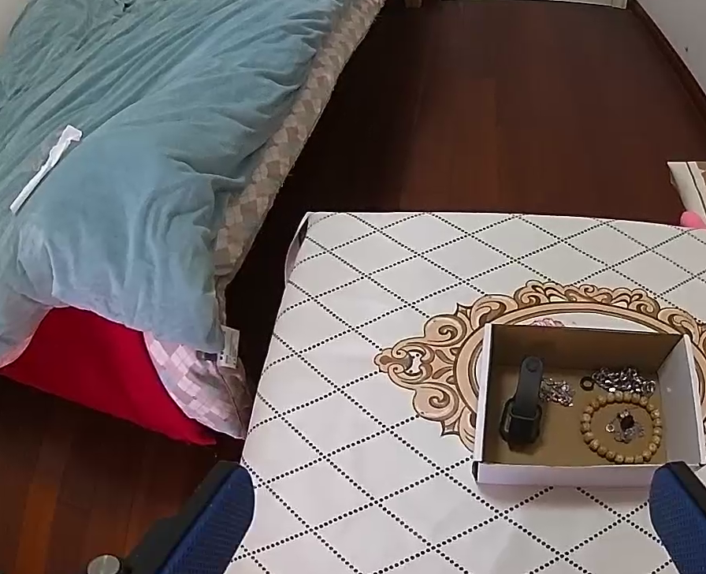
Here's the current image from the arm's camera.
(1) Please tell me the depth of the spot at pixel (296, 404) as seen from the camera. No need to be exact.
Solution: 46 cm.
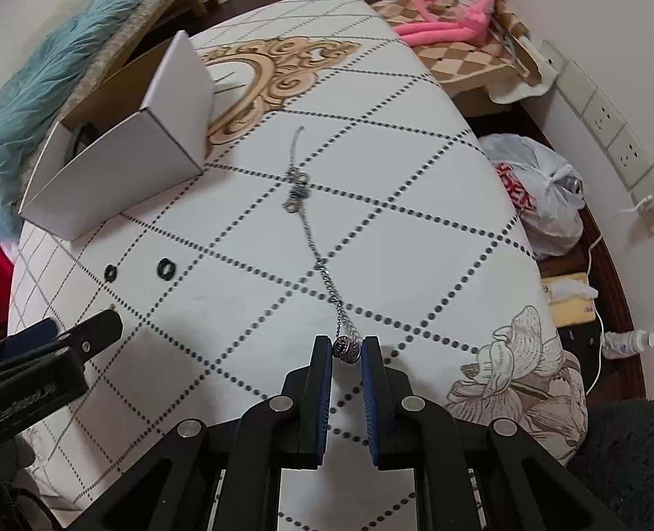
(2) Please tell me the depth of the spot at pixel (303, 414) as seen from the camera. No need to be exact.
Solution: 7 cm.
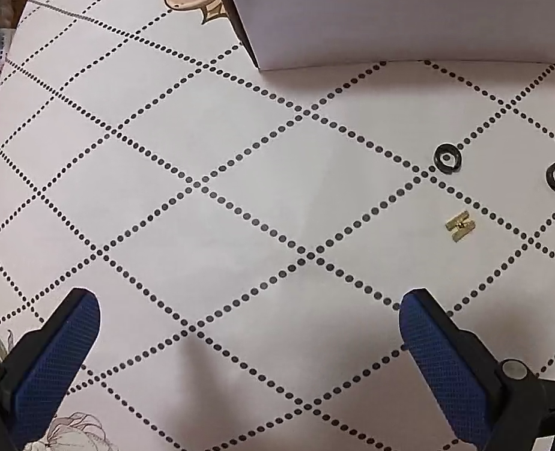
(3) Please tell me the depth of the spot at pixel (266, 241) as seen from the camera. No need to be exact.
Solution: 16 cm.
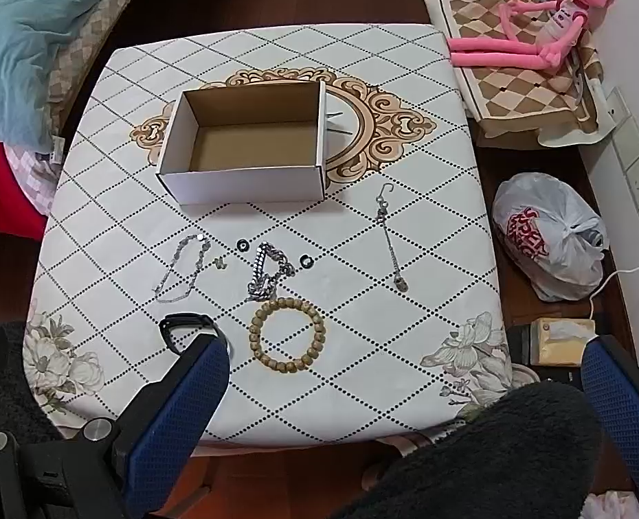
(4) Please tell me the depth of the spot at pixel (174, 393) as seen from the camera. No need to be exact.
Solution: 9 cm.
